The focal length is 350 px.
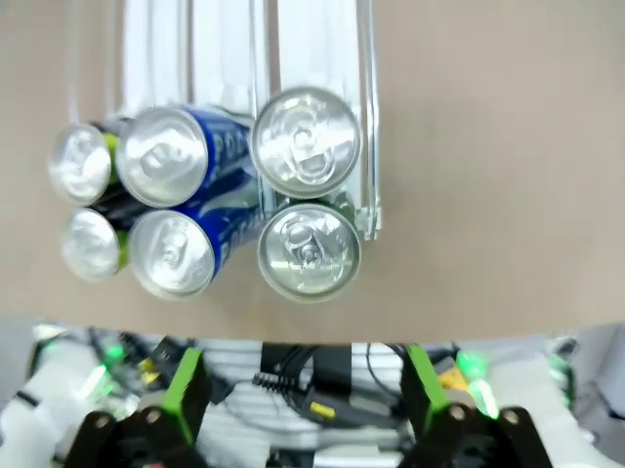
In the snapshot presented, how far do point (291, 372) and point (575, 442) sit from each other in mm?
437

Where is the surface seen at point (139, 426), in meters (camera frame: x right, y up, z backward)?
(-0.049, -0.052, -0.083)

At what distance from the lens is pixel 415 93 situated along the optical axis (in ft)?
0.884

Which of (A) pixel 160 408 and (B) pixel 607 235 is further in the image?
(B) pixel 607 235

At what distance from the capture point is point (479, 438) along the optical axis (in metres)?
0.084

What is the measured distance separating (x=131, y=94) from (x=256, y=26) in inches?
5.09

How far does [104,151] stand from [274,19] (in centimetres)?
17.6

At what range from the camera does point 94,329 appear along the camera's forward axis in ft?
1.818

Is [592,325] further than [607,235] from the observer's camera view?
Yes

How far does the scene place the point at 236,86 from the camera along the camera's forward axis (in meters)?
0.273

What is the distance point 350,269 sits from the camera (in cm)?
17.5

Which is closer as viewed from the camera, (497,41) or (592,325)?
(497,41)

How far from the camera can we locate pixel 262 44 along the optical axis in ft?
0.855

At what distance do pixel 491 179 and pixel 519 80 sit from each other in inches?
3.78

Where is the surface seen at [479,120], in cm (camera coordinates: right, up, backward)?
(14.3, 10.6, -27.2)

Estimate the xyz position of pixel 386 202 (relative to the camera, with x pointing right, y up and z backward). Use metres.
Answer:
(0.063, 0.036, -0.304)

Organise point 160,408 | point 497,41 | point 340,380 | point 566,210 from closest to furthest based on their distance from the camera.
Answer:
point 160,408
point 497,41
point 566,210
point 340,380

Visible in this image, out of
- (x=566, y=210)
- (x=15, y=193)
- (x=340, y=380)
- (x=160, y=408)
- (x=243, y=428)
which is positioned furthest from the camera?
(x=243, y=428)

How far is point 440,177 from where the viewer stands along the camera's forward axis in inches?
11.52

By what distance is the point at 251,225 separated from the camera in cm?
25.7

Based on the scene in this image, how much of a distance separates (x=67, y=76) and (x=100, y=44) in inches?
2.07

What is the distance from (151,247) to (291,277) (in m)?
0.077

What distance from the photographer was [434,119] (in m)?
0.276
